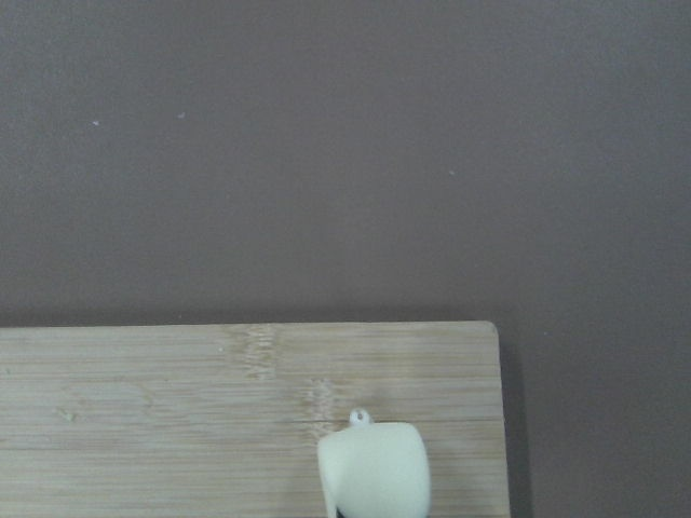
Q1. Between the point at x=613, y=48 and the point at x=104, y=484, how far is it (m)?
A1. 0.264 metres

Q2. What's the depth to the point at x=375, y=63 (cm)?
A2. 21.6 centimetres

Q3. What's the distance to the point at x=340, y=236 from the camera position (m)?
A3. 0.204 metres

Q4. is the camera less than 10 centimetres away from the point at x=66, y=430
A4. No

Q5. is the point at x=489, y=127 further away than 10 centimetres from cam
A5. Yes

